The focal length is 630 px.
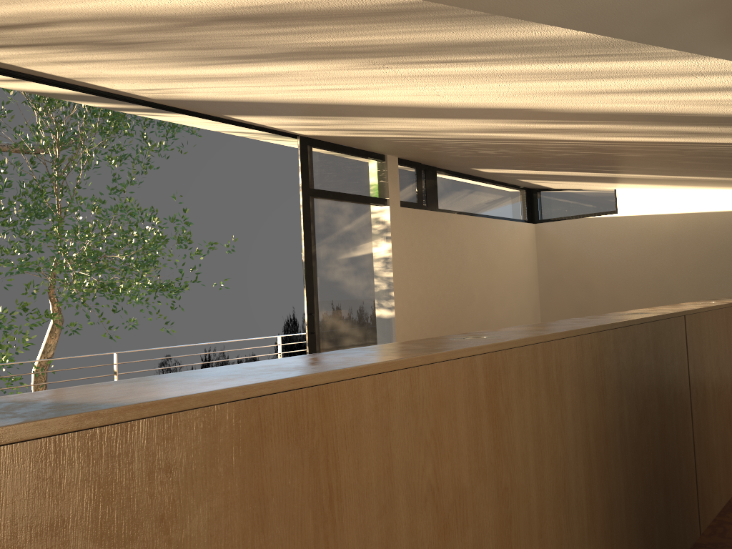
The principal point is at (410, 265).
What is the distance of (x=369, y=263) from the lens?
5.84 m

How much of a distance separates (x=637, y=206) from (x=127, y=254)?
6031mm

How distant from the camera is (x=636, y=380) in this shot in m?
2.26

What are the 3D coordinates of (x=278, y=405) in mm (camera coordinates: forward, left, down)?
(1002, 209, 223)

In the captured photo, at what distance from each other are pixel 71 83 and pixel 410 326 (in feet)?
11.7

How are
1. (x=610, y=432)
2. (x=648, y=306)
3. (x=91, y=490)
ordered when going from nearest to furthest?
(x=91, y=490)
(x=610, y=432)
(x=648, y=306)

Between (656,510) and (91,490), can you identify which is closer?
(91,490)

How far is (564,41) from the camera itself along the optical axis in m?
2.36

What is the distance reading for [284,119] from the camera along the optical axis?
4548mm

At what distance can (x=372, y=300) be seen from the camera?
19.1 ft

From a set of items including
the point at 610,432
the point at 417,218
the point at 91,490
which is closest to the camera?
the point at 91,490

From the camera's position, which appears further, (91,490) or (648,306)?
(648,306)

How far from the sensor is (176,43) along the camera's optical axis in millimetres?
2779

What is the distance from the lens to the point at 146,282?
797 cm

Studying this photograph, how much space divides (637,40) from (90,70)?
2.82 m

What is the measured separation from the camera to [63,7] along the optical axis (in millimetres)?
2407

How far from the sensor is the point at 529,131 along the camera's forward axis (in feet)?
14.1

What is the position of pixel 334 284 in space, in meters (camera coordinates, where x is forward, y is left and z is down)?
(5.46, 0.66, 0.17)

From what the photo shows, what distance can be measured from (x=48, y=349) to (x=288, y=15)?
8.74 metres

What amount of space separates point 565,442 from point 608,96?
200cm

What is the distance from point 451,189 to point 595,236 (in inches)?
81.5

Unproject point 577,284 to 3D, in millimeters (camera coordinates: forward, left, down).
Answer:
(8016, -2128, 251)
